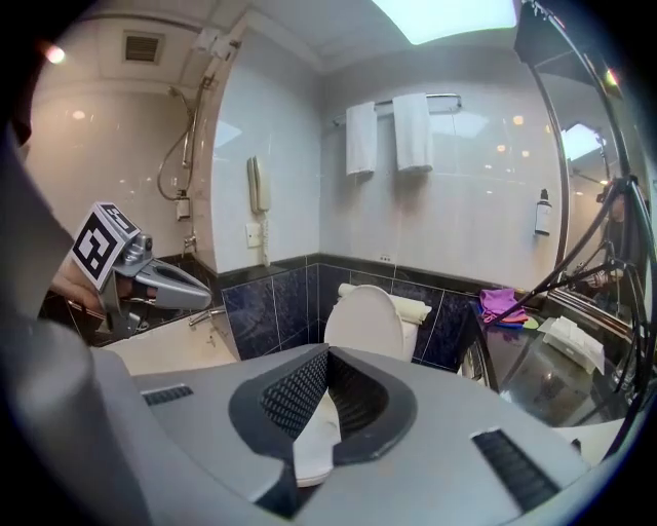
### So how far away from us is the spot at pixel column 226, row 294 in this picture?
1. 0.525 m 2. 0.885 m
1

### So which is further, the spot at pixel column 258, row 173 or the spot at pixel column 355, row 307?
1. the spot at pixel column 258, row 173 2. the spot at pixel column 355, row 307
2

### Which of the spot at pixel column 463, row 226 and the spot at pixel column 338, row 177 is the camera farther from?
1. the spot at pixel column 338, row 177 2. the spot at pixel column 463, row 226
1

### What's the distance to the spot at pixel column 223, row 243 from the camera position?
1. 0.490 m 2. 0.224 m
1

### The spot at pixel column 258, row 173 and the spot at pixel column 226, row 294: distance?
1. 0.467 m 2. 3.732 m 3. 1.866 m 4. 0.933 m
1

